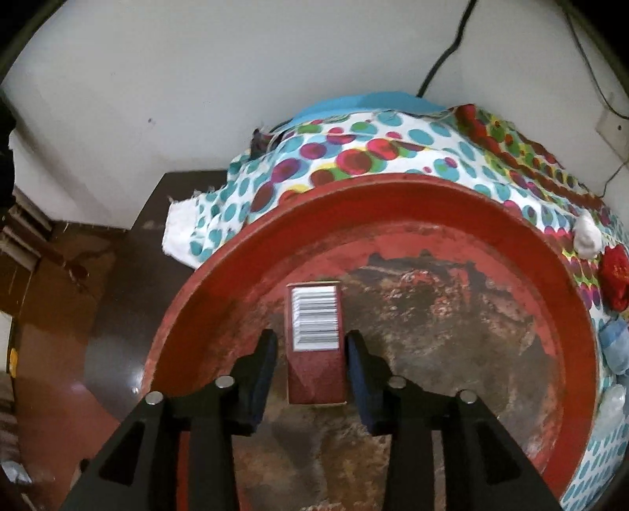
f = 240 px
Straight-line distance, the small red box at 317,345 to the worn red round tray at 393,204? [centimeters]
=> My estimate is 10.7 centimeters.
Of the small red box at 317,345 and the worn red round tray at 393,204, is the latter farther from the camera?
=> yes
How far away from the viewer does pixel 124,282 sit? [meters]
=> I'd estimate 0.340 meters.
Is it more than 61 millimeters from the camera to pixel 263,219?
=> yes
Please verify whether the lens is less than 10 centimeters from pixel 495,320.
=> no
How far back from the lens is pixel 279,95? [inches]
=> The depth is 10.3 inches.
